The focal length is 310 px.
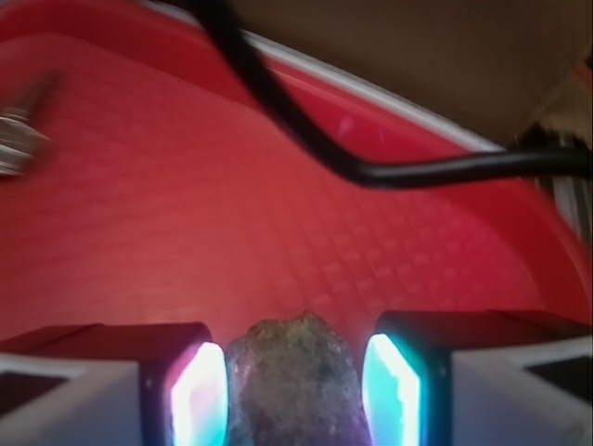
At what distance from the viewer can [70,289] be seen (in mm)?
85

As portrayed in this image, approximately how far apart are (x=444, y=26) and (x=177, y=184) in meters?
0.14

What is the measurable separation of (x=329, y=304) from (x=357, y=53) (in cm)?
13.6

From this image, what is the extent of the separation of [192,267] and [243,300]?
19 mm

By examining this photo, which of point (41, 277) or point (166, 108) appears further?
point (166, 108)

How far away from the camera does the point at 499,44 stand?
134 millimetres

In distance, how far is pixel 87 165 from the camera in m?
0.10

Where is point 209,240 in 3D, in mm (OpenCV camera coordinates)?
(-24, 4, 100)

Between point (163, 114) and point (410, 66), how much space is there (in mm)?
127

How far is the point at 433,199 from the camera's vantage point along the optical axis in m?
0.13

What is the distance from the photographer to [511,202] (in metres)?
0.12

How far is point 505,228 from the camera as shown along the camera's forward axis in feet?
0.40

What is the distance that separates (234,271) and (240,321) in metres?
0.02

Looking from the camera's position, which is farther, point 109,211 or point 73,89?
point 73,89

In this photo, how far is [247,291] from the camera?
9.4cm

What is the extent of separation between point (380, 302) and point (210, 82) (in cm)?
11.2

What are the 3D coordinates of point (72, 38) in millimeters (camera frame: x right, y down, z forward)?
(-99, -89, 132)

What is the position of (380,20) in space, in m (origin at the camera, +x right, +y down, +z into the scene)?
(0.049, -0.103, 0.146)

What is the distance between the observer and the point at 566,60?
0.416ft

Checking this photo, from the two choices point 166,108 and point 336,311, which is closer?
point 336,311

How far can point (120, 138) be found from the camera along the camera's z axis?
11.3 centimetres
